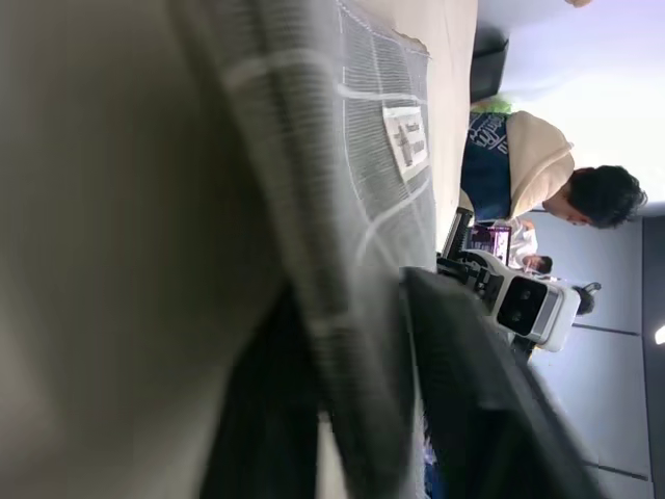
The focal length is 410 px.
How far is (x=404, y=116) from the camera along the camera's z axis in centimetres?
14.7

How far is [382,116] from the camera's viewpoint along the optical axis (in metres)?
0.126

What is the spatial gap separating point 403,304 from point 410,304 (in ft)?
0.051

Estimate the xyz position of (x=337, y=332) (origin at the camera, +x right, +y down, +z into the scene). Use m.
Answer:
(0.001, 0.013, 0.065)

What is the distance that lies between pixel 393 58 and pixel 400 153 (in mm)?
36

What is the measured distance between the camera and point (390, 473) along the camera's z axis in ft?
0.221

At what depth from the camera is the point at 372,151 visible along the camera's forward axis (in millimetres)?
112

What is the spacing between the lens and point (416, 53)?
0.180m

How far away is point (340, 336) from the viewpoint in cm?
6.5

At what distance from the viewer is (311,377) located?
0.196 feet

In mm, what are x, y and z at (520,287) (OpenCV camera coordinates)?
(174, 34, 380)

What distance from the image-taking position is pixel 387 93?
0.133 meters

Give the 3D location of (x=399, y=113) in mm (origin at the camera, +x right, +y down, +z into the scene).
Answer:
(23, -48, 142)

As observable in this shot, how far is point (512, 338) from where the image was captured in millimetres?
373

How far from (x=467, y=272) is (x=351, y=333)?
38.1 cm

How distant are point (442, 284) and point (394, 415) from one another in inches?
0.97

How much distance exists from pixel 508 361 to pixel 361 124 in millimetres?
71

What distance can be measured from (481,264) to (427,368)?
38.5cm
